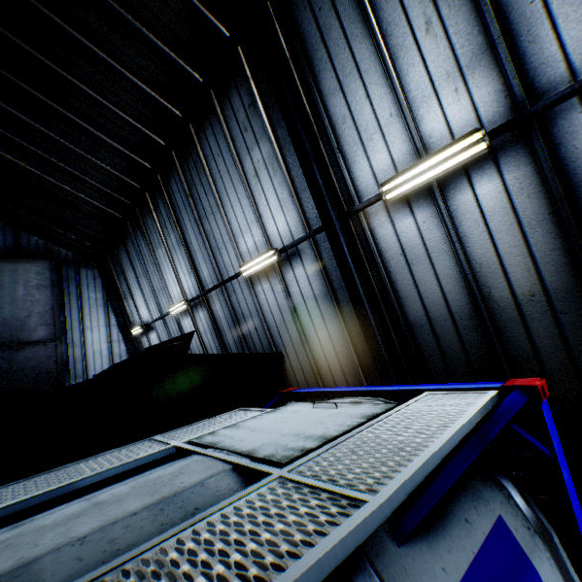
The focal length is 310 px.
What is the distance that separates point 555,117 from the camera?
4.23 metres

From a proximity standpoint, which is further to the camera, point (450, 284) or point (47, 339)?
point (47, 339)

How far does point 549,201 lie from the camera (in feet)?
14.7

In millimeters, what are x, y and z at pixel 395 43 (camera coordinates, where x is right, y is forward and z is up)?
(1748, 5277, 4143)

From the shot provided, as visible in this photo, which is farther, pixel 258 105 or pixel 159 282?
pixel 159 282

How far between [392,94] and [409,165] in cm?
125

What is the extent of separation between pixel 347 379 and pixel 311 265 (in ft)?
9.82

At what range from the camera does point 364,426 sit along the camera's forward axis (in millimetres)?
2144

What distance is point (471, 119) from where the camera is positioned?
484cm

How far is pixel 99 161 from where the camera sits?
1175 centimetres

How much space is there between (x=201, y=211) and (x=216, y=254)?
1505 mm

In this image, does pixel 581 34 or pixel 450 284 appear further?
pixel 450 284

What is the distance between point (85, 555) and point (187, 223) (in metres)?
10.9

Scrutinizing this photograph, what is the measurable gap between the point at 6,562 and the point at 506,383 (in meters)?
3.10

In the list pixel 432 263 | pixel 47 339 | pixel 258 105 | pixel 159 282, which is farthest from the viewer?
pixel 47 339

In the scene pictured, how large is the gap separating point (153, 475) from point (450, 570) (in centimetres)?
172

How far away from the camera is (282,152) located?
24.5ft

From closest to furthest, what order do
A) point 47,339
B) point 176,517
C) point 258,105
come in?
1. point 176,517
2. point 258,105
3. point 47,339

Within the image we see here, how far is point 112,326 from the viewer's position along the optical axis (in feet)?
59.0

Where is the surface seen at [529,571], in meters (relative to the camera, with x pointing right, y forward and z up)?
(1.31, 1.73, -1.55)

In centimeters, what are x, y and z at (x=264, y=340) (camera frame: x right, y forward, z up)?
(-84, 975, -156)

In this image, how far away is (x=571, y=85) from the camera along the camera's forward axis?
387 centimetres

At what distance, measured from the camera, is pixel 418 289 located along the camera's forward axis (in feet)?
19.8
